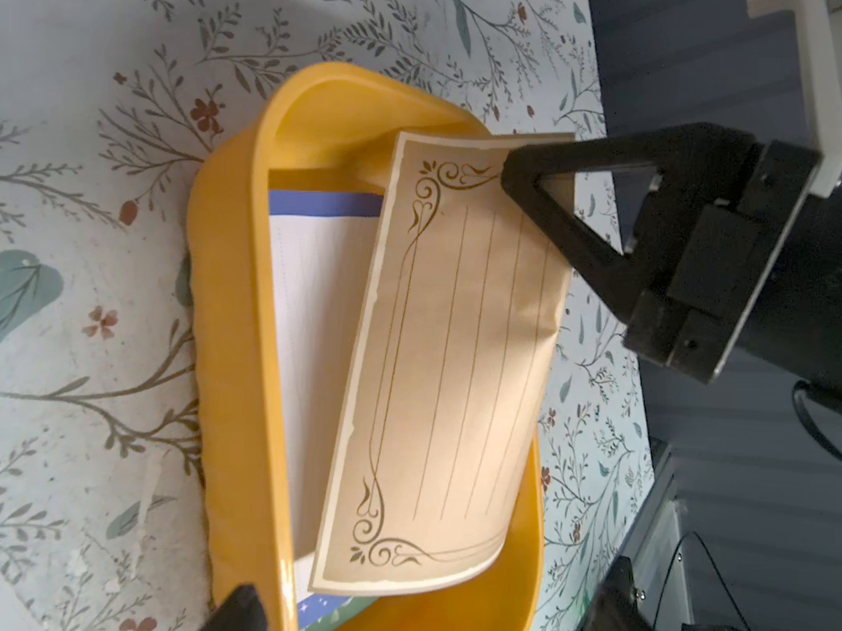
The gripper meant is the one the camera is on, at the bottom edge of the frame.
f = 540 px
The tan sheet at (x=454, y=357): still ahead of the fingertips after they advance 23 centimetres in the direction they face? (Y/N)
N
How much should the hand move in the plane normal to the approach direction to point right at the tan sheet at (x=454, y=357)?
right by 1.3 centimetres, down by 2.8 centimetres
